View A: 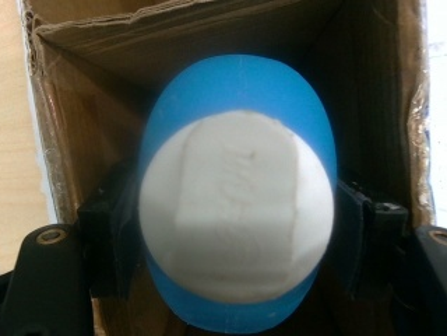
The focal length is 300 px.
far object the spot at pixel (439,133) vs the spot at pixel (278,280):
spot at pixel (439,133)
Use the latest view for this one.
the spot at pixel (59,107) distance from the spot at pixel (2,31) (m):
0.266
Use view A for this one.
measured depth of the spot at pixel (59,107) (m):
0.078
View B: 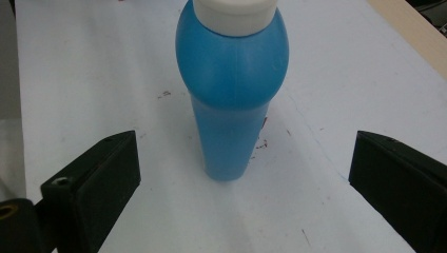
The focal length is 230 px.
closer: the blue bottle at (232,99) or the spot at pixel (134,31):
blue bottle at (232,99)
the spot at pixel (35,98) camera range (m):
0.269
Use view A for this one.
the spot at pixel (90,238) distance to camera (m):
0.068
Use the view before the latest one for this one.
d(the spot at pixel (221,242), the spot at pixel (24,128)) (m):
0.278
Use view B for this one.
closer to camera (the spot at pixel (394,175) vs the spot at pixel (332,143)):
spot at pixel (394,175)
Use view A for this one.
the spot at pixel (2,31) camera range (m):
0.260
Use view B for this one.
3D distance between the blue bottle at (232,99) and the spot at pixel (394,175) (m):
0.062
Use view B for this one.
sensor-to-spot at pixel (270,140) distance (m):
0.253
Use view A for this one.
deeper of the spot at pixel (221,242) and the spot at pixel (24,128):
spot at pixel (24,128)
